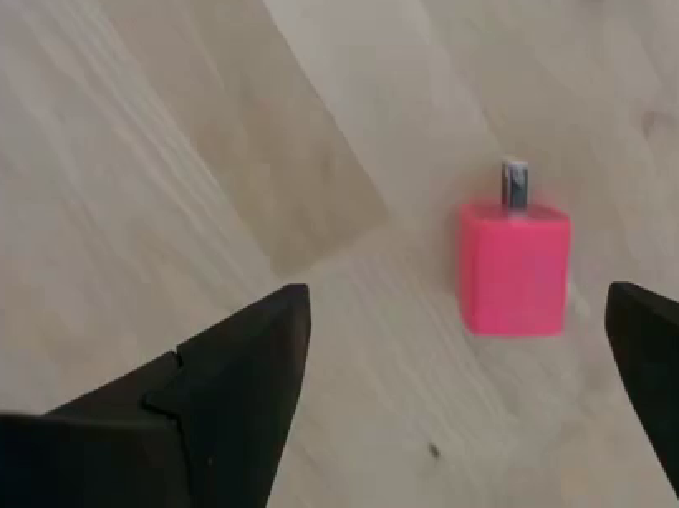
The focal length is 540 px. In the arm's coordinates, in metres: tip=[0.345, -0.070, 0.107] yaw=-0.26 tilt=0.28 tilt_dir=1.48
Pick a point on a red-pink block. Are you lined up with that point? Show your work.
Red-pink block: at (514, 244)
Where the gripper would land: (445, 241)
Error right in the image ~ 0.021 m
Error up in the image ~ 0.004 m
Image right, in the arm's axes = (cos(yaw), sin(yaw)) = (cos(-0.26), sin(-0.26)) = (0.966, -0.257)
Image up, in the arm's axes = (-sin(yaw), cos(yaw)) = (0.257, 0.966)
Move = error right * image right + error up * image up = 0.021 * (0.966, -0.257) + 0.004 * (0.257, 0.966) = (0.021, -0.002) m
Goal = tip + move = (0.345, -0.070) + (0.021, -0.002) = (0.366, -0.072) m
Distance to move = sqrt(0.021**2 + (-0.002)**2) = 0.021 m
Lined up (within 0.02 m)? 0.021 >= 0.02, so no
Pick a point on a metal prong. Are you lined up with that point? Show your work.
Metal prong: at (514, 167)
Where the gripper would land: (445, 241)
Error right in the image ~ 0.023 m
Error up in the image ~ 0.028 m
Image right, in the arm's axes = (cos(yaw), sin(yaw)) = (cos(-0.26), sin(-0.26)) = (0.966, -0.257)
Image up, in the arm's axes = (-sin(yaw), cos(yaw)) = (0.257, 0.966)
Move = error right * image right + error up * image up = 0.023 * (0.966, -0.257) + 0.028 * (0.257, 0.966) = (0.029, 0.021) m
Goal = tip + move = (0.345, -0.070) + (0.029, 0.021) = (0.374, -0.049) m
Distance to move = sqrt(0.029**2 + 0.021**2) = 0.036 m
Lined up (within 0.02 m)? 0.036 >= 0.02, so no
